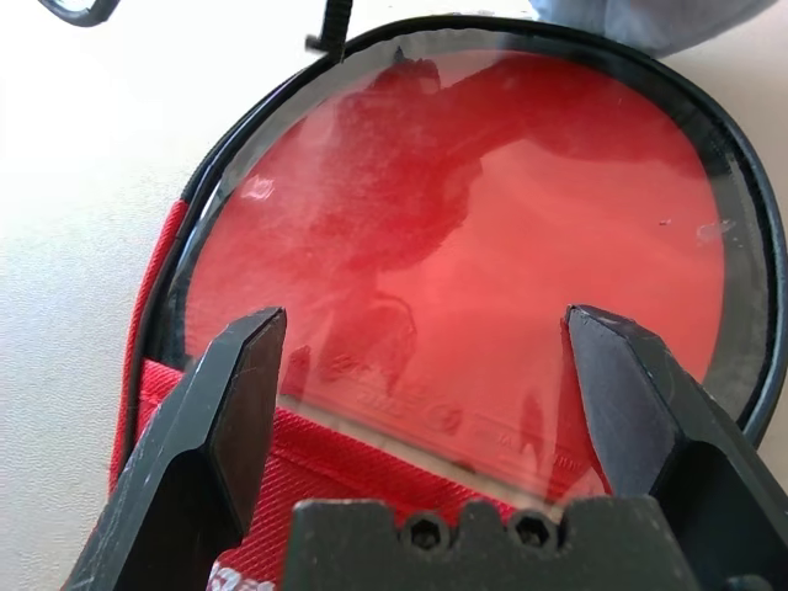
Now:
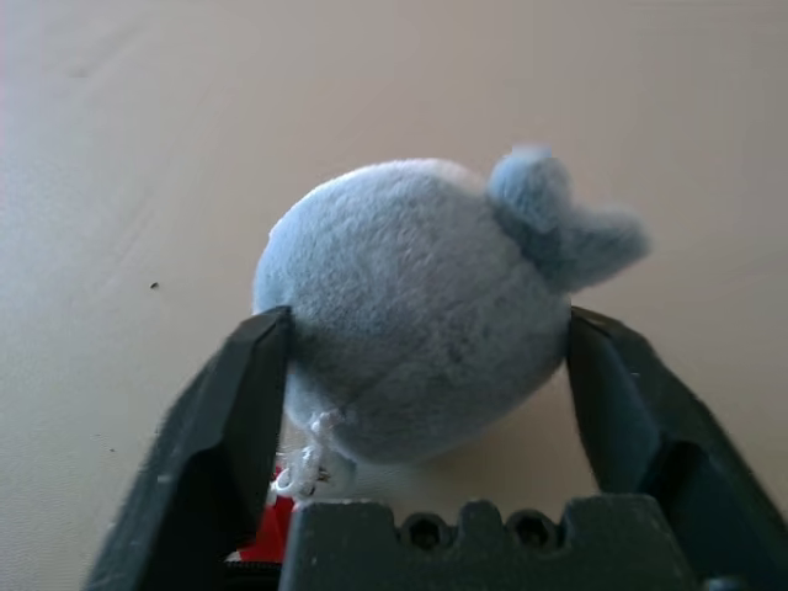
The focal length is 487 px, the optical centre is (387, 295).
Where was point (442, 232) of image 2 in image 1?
out of view
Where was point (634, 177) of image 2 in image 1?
out of view
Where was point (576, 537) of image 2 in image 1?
on the gripper
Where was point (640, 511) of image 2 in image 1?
on the gripper
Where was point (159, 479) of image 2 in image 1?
on the gripper
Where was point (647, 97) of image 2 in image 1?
out of view
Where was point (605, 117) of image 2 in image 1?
out of view
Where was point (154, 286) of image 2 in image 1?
out of view
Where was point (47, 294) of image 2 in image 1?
out of view
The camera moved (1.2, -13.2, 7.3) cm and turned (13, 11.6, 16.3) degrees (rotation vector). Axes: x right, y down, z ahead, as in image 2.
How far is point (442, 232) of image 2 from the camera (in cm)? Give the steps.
In image 1: out of view, so can't triangulate
Depth by eye ≈ 10.5 cm
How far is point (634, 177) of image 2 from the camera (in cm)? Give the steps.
In image 1: out of view, so can't triangulate
Depth by eye ≈ 19.2 cm
